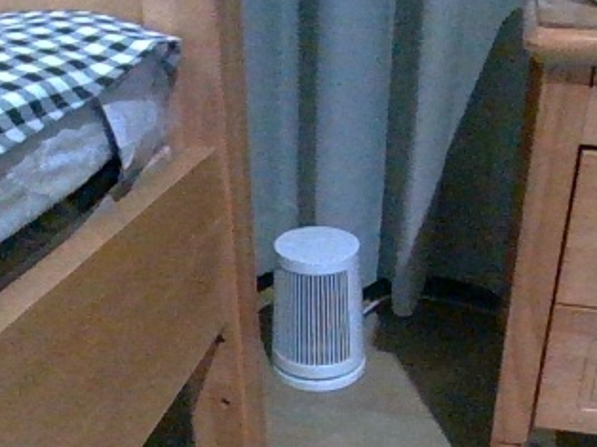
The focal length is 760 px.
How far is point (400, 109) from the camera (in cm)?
94.6
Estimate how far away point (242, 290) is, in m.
0.674
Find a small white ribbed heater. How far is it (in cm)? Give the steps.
Location: (320, 309)
Edges: (318, 227), (318, 390)
Apparent span = 390 - 227 = 163 px
Actual span ~ 21.2 cm
Distance = focal length * actual span / apparent span = 760 * 21.2 / 163 = 98.8 cm
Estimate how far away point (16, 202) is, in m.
0.386
